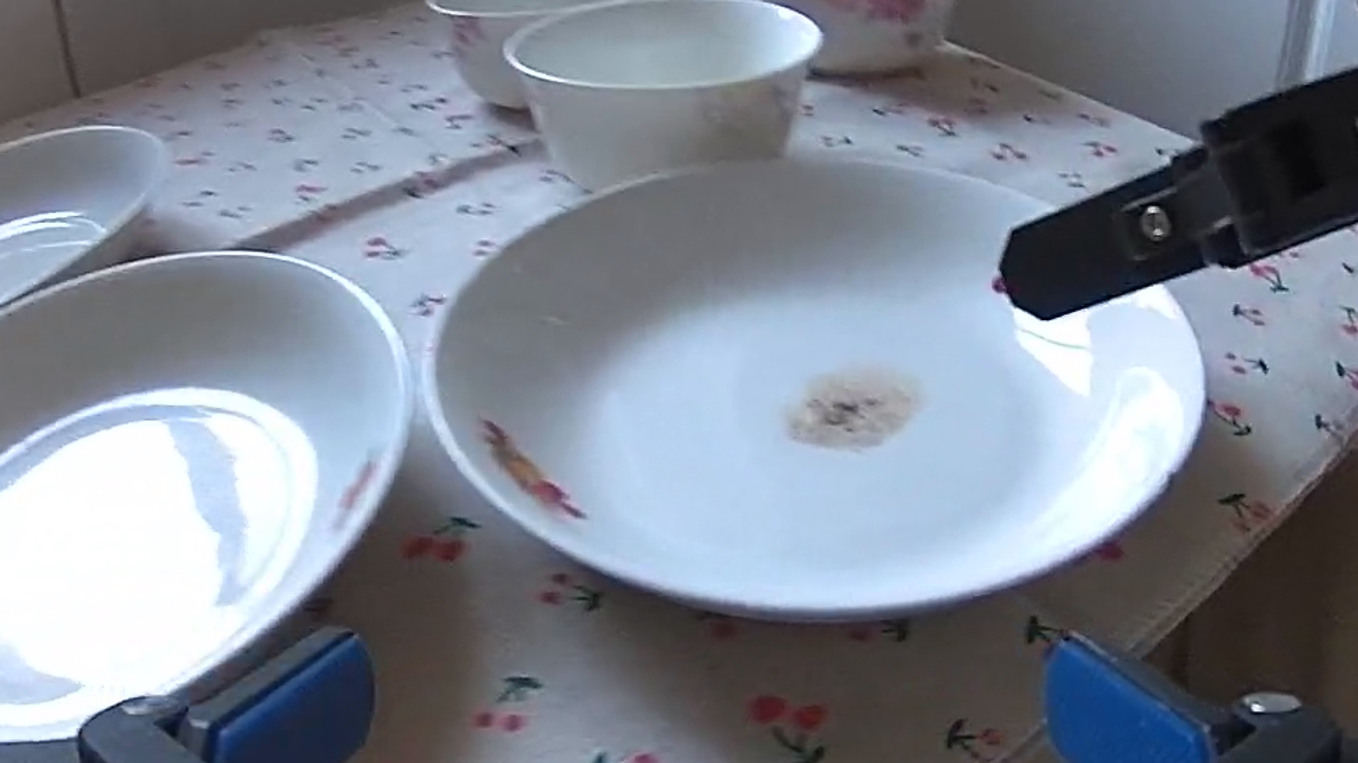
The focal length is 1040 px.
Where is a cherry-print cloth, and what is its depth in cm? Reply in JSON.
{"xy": [581, 744], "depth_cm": 18.1}
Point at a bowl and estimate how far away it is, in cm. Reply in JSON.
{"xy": [705, 109], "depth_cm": 31.5}
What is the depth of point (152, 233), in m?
0.366
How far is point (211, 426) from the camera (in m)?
0.258
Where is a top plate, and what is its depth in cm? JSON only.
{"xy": [766, 391], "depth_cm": 26.6}
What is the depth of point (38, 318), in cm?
26.2
